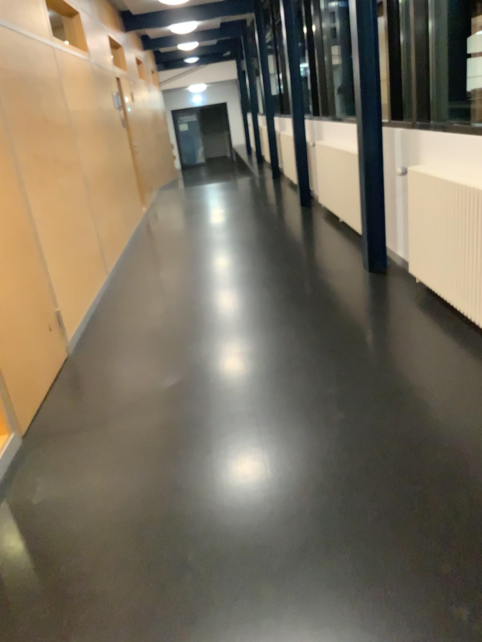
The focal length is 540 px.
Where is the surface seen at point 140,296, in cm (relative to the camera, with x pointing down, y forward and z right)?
(-15, 456, -84)

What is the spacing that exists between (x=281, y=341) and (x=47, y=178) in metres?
2.02

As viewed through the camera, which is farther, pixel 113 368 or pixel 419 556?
pixel 113 368

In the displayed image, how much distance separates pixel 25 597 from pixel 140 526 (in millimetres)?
427

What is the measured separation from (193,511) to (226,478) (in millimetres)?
207

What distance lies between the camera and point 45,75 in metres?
4.11

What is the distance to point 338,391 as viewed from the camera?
2.69m

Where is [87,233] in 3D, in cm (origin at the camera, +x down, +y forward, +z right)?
(-69, 459, -130)

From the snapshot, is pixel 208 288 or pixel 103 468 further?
pixel 208 288

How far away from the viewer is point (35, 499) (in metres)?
2.20

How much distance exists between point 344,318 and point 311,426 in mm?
1260

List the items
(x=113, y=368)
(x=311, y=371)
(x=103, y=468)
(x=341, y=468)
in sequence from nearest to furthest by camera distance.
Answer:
(x=341, y=468), (x=103, y=468), (x=311, y=371), (x=113, y=368)

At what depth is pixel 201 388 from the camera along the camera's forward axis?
9.56 feet

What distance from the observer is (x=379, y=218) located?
420 cm

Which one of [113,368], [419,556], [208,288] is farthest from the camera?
[208,288]

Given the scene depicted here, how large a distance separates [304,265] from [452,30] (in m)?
2.05

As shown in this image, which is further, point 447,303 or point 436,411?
point 447,303

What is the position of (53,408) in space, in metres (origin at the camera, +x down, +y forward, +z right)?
(0.51, 2.92, -1.02)

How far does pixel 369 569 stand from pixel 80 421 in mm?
1645

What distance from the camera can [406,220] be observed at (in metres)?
3.49

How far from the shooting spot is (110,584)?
1.75 m

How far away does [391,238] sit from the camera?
438 cm

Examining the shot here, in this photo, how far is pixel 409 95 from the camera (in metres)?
3.68
